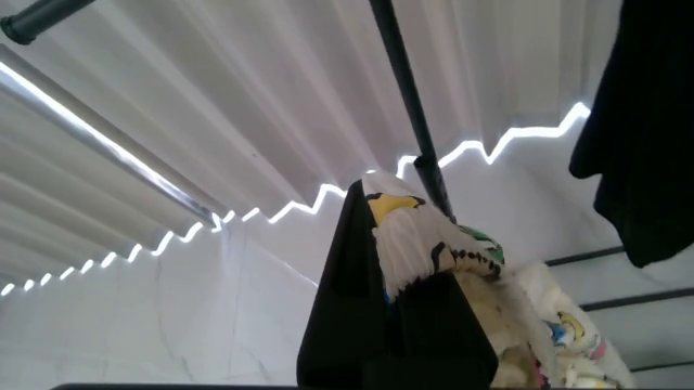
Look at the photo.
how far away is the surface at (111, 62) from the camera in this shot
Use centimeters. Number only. 108.5
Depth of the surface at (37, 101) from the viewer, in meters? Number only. 1.171
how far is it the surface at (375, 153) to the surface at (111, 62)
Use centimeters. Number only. 98.1
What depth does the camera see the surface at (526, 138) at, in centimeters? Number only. 132.1
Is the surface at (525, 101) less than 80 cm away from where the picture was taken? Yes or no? No.
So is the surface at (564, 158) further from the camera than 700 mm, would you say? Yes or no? Yes.
